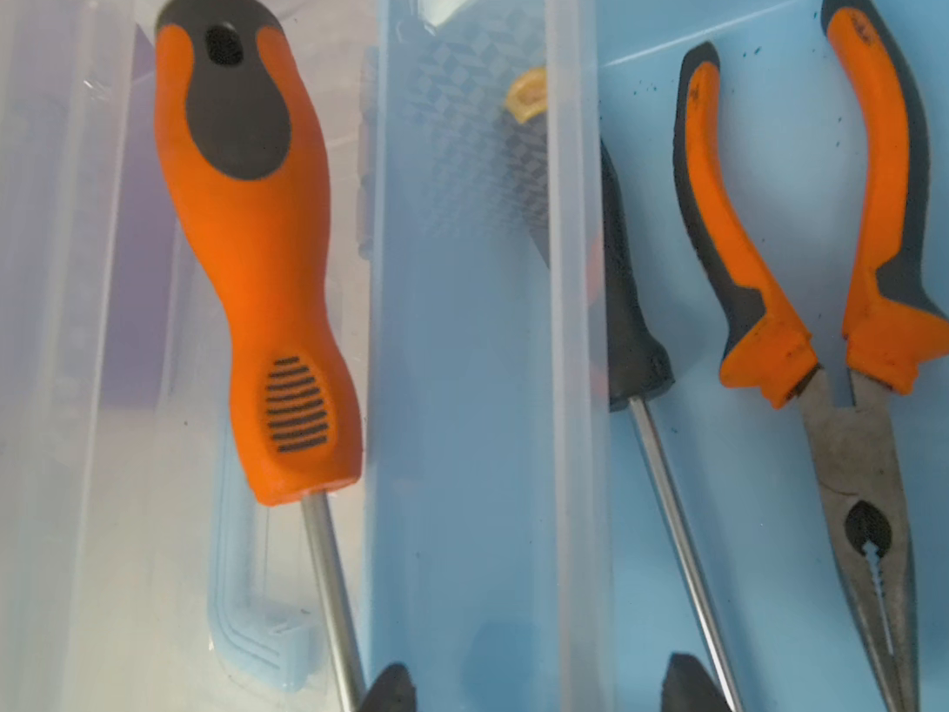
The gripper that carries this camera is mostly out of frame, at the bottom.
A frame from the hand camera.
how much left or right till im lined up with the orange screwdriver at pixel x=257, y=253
4.8 centimeters left
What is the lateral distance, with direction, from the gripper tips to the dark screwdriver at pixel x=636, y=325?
4.1 centimeters right
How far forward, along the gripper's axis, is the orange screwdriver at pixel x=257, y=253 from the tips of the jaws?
~4.9 centimeters
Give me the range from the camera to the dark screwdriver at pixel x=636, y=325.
~16.8 centimeters
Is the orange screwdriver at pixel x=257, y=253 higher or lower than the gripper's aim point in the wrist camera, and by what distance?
5.3 centimeters up
